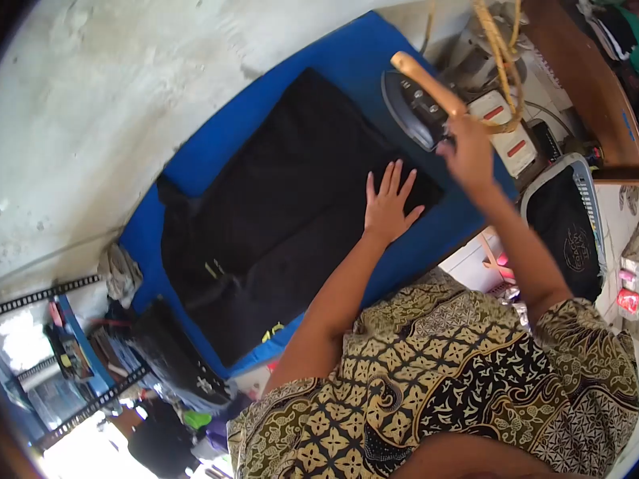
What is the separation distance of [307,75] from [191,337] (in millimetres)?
781

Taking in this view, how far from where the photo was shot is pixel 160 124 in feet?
1.367

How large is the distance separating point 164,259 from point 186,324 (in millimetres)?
198

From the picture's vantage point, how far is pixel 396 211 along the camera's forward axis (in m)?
0.465

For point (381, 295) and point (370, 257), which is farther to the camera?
point (381, 295)

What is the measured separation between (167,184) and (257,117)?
309 mm

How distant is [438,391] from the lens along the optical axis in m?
0.162

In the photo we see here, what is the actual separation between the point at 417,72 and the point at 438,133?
0.136 meters

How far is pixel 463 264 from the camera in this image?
3.717 feet

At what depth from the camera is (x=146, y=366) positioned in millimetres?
617

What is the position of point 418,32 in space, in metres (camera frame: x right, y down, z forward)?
(0.282, -0.616, 0.486)

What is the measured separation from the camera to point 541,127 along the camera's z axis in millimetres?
774

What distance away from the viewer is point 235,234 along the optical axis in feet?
1.791

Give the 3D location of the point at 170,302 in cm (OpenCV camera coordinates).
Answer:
(-45.6, 19.4, 62.9)

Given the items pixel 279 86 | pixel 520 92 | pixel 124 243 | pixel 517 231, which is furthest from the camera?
pixel 124 243

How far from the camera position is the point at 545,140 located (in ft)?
2.510

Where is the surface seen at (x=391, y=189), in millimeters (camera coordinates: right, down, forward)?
(143, -100, 469)

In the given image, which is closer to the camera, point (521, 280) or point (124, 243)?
point (521, 280)

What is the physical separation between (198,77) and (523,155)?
0.783m

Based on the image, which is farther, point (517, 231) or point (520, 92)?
point (520, 92)

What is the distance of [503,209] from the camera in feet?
0.909

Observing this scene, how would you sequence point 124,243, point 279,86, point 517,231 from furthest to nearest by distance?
point 124,243, point 279,86, point 517,231

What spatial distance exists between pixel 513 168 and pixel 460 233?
23.2 cm
